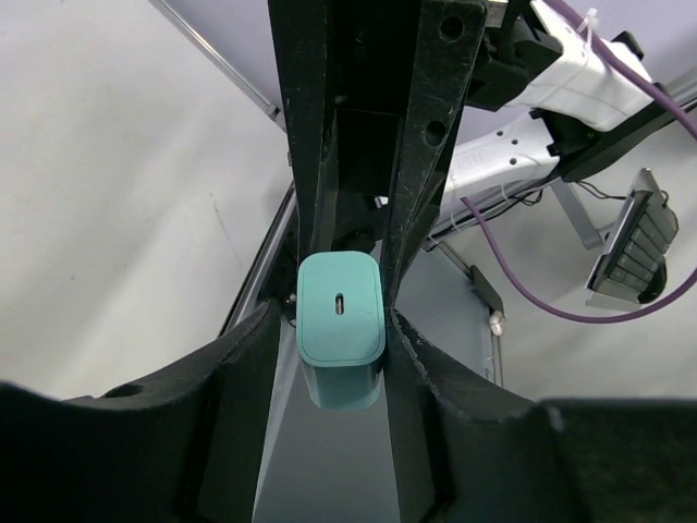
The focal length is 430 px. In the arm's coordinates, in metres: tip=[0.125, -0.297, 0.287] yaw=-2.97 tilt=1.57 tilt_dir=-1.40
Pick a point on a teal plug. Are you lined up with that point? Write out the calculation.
Teal plug: pixel (340, 335)
Going straight down, the gripper lands at: (330, 314)
Offset right in the picture ≈ -0.006 m, after correcting for the viewing angle (in raw pixels, the point is right of the landing spot)
Offset up in the picture ≈ -0.015 m
Picture right, in the arm's axes = (cos(yaw), sin(yaw)) = (cos(-2.97), sin(-2.97)) = (-0.985, -0.171)
Picture up, in the arm's axes = (-sin(yaw), cos(yaw)) = (0.171, -0.985)
Move = offset right * picture right + offset up * picture up = -0.006 * (-0.985, -0.171) + (-0.015) * (0.171, -0.985) = (0.003, 0.016) m
Goal = tip + move = (0.125, -0.297) + (0.003, 0.016) = (0.128, -0.281) m
Length of the move = sqrt(0.003^2 + 0.016^2) = 0.016 m
Lined up (within 0.02 m)? 0.016 < 0.02, so yes
